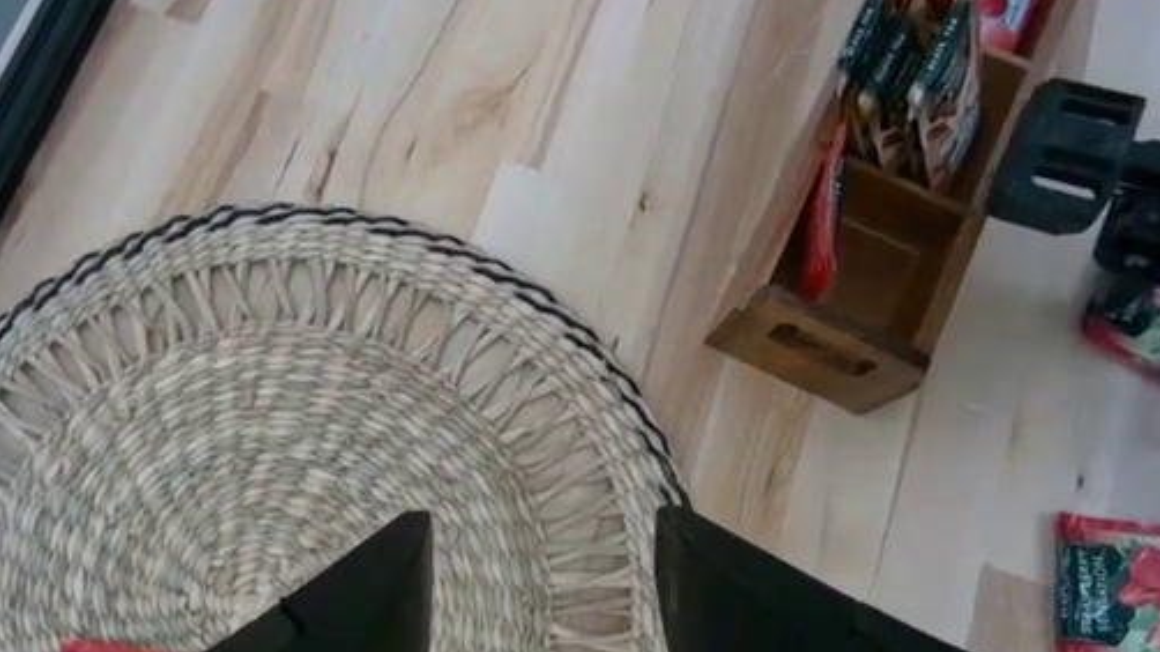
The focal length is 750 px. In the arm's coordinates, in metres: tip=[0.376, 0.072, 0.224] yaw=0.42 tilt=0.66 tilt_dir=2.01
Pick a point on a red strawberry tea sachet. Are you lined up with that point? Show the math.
Red strawberry tea sachet: at (1135, 567)
Spot straight below the gripper: (515, 618)
Gap right in the image ~ 0.259 m
Gap up in the image ~ 0.019 m
Image right, in the arm's axes = (cos(yaw), sin(yaw)) = (cos(0.42), sin(0.42)) = (0.913, 0.408)
Image up, in the arm's axes = (-sin(yaw), cos(yaw)) = (-0.408, 0.913)
Move = gap right * image right + gap up * image up = 0.259 * (0.913, 0.408) + 0.019 * (-0.408, 0.913) = (0.229, 0.123) m
Target = tip + move = (0.376, 0.072) + (0.229, 0.123) = (0.605, 0.195) m
Distance to move = sqrt(0.229**2 + 0.123**2) = 0.260 m
Lined up (within 0.02 m)? 0.260 >= 0.02, so no
